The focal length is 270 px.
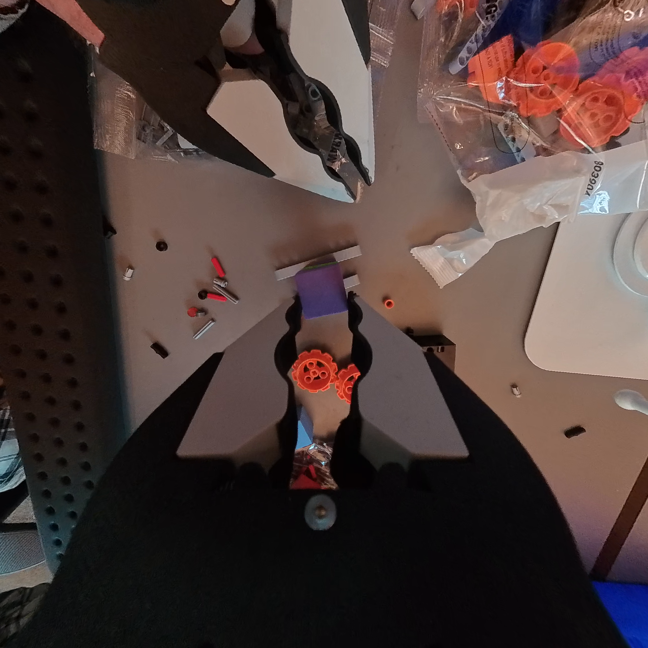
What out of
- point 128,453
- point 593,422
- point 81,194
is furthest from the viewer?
point 593,422

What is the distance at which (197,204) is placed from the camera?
212 mm

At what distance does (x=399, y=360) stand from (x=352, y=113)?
0.126m

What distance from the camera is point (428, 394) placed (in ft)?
0.257

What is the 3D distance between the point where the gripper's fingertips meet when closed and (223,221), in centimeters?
12.2

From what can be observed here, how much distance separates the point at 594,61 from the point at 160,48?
23.8 cm

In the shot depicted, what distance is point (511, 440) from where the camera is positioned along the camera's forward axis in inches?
2.60

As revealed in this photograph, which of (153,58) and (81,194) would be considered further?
(81,194)

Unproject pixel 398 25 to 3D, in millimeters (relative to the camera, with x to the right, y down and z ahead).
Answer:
(49, -198, 180)

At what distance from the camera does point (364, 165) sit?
0.161m

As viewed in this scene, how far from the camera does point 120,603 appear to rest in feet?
0.129

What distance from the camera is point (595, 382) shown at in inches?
9.58

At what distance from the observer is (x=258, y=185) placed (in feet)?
0.682

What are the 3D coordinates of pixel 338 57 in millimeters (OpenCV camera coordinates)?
(6, -114, 116)

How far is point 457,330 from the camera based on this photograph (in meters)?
0.235

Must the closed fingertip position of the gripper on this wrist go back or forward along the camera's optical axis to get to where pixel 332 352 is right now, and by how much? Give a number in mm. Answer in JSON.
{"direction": "forward", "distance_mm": 91}

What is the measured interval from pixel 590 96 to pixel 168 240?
302 millimetres

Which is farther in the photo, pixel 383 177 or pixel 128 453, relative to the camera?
pixel 383 177

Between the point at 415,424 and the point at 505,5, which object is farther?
the point at 505,5

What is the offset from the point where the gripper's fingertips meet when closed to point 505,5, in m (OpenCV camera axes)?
(0.108, -0.176, 0.011)

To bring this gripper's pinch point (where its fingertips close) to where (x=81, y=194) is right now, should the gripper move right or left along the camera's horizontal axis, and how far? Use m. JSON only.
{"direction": "left", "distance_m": 0.176}

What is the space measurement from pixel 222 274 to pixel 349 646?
222 millimetres

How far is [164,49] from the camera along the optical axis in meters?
0.092

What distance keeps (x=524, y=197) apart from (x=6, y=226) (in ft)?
1.168

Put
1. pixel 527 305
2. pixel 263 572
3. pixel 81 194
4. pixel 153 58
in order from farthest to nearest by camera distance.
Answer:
pixel 527 305
pixel 81 194
pixel 153 58
pixel 263 572

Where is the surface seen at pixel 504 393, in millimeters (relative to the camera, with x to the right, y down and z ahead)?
(165, 63, 249)

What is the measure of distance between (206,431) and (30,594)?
2.979ft
